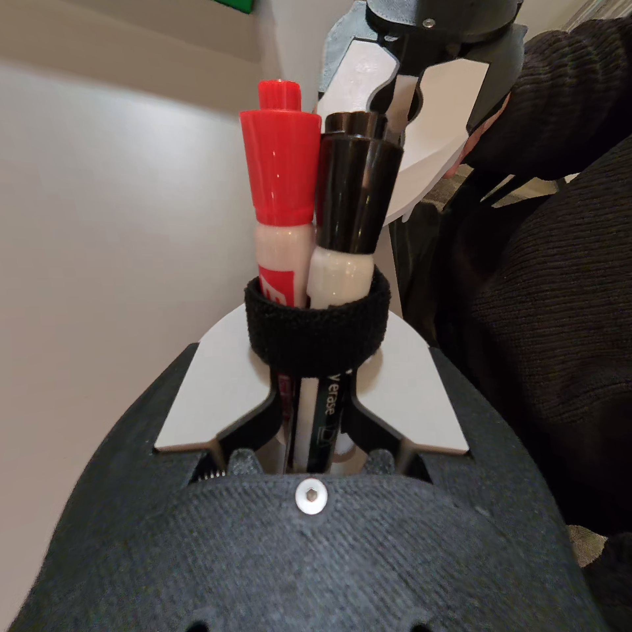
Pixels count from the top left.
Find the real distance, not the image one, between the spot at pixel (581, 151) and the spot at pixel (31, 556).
about 50.2 centimetres
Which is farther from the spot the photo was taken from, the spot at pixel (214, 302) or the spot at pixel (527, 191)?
the spot at pixel (527, 191)
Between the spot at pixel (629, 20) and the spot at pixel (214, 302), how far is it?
about 41.0 centimetres
